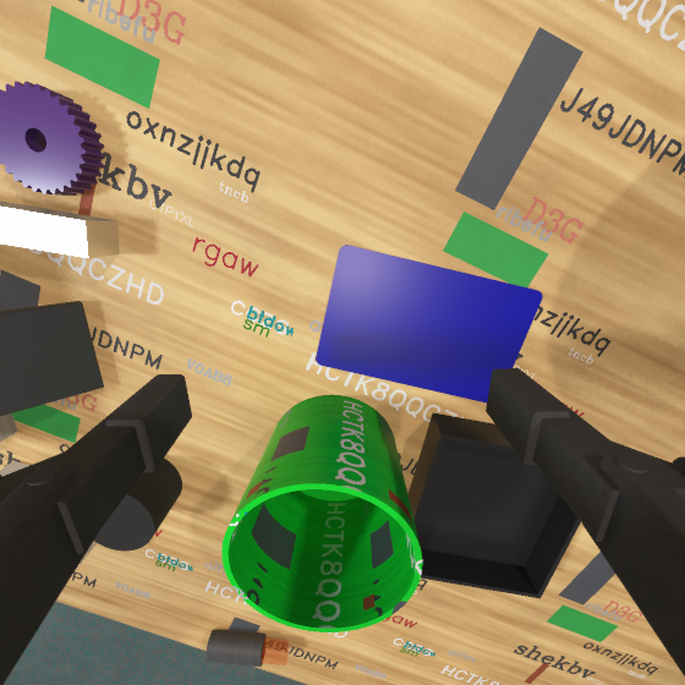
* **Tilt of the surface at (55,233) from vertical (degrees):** 90
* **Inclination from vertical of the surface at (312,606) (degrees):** 2
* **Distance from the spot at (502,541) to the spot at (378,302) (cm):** 14.6
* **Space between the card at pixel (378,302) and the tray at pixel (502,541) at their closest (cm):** 1.0
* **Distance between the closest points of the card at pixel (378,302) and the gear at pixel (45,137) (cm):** 9.6
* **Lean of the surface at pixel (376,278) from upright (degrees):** 90
